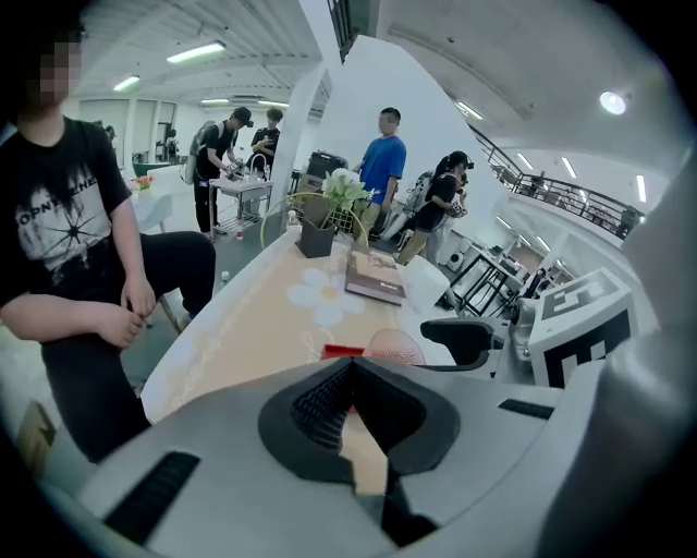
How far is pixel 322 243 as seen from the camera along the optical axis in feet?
1.516

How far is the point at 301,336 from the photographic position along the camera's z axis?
26.5 cm

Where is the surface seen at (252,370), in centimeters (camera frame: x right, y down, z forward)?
(-13.6, 13.0, 19.3)

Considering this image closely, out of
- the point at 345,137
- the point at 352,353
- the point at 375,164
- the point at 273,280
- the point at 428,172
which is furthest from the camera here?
the point at 428,172

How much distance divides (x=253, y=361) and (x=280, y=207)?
2.489 metres

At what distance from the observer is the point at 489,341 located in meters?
0.123

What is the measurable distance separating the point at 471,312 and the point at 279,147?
342.8cm

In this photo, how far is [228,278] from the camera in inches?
32.28

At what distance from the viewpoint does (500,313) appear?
2.104 meters

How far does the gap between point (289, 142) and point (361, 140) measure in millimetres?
1223

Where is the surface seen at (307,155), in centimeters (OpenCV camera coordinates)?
(-74.3, -217.2, 247.5)

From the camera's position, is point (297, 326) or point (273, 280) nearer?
point (297, 326)

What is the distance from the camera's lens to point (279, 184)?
204.6cm

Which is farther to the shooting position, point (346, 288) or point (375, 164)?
point (375, 164)

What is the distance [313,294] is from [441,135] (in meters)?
3.617

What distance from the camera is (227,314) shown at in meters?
0.241

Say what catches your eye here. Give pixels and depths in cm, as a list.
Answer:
- cup (392, 347): 20.5 cm

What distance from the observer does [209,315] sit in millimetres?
224
